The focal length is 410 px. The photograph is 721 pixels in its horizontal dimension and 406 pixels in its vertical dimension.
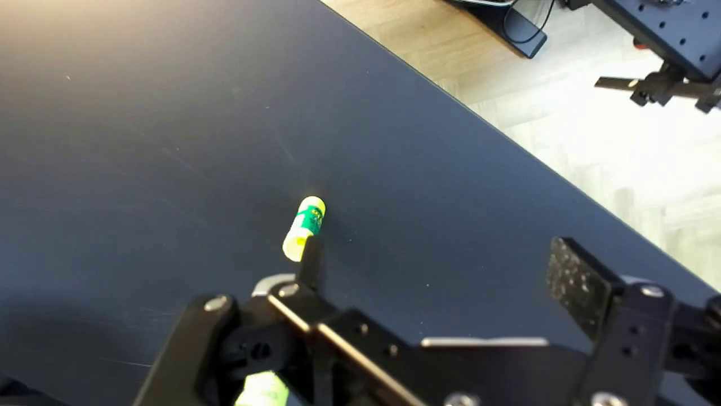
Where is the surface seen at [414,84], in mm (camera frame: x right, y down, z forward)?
(57, -135, 461)

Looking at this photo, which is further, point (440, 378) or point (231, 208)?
point (231, 208)

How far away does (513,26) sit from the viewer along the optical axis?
1.114m

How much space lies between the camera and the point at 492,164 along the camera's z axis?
49.3 centimetres

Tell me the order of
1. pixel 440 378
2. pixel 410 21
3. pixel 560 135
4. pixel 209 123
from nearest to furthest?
pixel 440 378 → pixel 209 123 → pixel 410 21 → pixel 560 135

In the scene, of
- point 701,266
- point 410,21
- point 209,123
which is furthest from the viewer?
point 701,266

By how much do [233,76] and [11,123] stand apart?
0.274 m

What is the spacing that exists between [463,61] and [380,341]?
1.197m

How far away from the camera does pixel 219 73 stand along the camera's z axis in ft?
1.513

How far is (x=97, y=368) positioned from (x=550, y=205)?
2.212 feet

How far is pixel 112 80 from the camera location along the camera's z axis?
0.467 metres

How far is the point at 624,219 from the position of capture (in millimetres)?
1326

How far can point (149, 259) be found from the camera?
1.791 ft

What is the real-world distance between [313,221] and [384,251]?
13.0cm

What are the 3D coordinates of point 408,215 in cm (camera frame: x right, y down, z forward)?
(5.6, 1.4, 51.8)

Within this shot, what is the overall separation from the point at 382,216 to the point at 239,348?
41.5 centimetres

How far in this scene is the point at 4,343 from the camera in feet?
1.954

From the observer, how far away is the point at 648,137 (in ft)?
4.070

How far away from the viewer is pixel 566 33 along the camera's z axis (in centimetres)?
114.5

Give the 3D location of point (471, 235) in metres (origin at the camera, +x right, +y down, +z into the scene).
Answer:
(0.138, 0.040, 0.526)

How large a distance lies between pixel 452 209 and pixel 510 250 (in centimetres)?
9.6

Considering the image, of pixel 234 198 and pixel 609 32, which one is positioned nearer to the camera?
pixel 234 198
